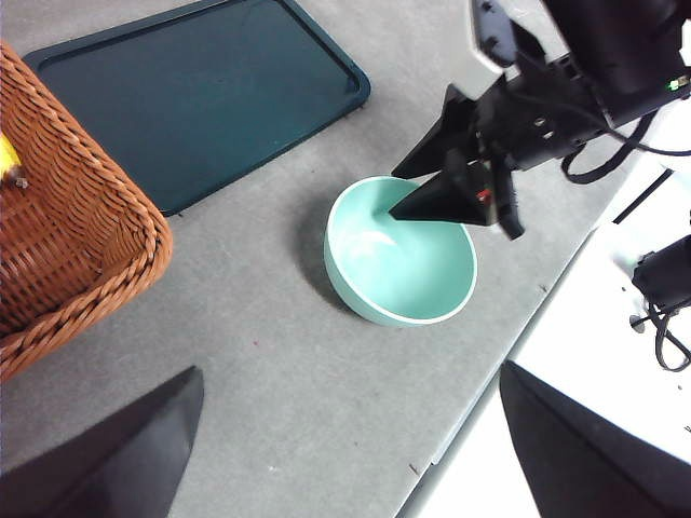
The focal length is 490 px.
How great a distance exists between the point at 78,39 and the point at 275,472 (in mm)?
362

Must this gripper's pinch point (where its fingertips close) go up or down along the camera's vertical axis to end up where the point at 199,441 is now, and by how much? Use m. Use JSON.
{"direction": "down", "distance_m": 0.082}

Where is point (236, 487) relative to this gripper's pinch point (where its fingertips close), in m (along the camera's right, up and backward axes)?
(-0.072, -0.109, -0.176)

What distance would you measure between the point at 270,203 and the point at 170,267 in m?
0.10

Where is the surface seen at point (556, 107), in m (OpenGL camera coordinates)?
(0.119, 0.090, -0.290)

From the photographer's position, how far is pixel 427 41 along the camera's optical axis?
57.2 centimetres

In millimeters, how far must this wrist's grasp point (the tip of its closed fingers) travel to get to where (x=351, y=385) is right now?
240

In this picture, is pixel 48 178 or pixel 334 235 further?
pixel 334 235

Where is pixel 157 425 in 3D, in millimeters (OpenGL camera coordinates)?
(-39, -33, -98)

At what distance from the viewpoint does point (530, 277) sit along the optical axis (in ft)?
1.54

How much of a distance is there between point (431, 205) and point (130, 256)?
20.3 centimetres

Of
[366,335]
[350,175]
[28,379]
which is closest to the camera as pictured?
[28,379]

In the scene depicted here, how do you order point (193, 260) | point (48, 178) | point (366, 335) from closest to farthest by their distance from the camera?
1. point (48, 178)
2. point (193, 260)
3. point (366, 335)

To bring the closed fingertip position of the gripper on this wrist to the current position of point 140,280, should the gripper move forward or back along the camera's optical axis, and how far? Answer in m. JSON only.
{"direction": "forward", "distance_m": 0.148}

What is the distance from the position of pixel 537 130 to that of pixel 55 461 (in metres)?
0.30

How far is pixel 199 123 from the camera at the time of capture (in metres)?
0.40

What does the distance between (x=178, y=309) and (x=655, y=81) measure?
1.027ft

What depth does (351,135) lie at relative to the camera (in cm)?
46.3

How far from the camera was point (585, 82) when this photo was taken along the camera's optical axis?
27.3 cm

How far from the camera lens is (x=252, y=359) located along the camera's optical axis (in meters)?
0.34

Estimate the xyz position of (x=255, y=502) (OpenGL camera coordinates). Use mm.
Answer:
(-60, -148, -300)

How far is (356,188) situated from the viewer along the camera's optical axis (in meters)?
0.37

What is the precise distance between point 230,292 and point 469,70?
214mm

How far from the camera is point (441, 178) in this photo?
34.4 centimetres

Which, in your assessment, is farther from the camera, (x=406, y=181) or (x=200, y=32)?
(x=200, y=32)

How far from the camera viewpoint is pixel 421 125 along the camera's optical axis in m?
0.51
